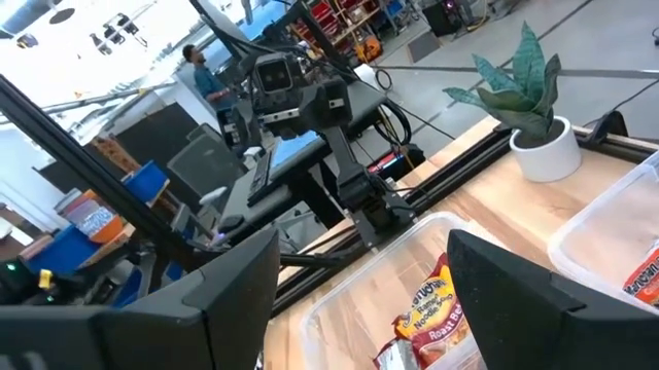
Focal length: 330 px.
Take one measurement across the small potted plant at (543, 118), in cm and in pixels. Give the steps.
True size ≈ 22.2 cm
Edges: (495, 67), (581, 158)
Apparent size = √((581 − 495)² + (158 − 67)²) = 125 px
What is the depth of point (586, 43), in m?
2.66
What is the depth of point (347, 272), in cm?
73.4
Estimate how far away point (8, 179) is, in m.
3.23
